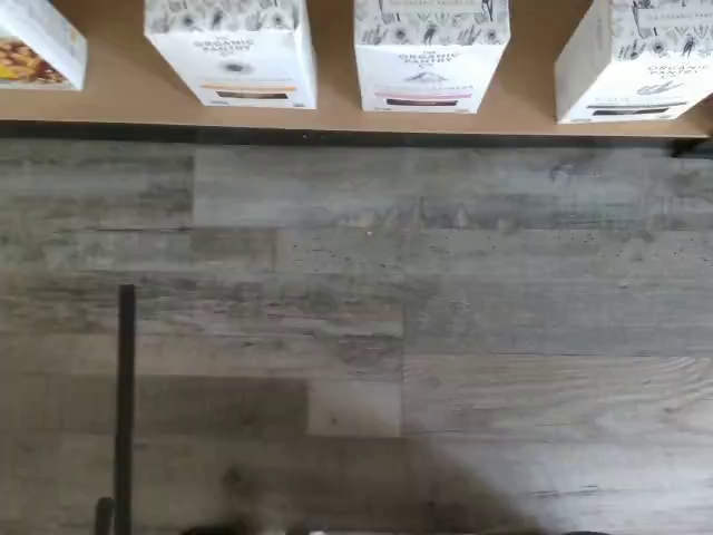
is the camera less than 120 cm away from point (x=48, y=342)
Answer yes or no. yes
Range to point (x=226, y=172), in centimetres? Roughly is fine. Close to 79 cm.
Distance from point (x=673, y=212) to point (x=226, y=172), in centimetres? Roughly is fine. They're about 51 cm apart.
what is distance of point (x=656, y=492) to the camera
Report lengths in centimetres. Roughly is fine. Close to 74 cm.
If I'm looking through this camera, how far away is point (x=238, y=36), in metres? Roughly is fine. 0.54 m from the camera.
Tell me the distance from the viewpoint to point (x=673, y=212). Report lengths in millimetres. Point (x=673, y=212) sits about 768 mm away.
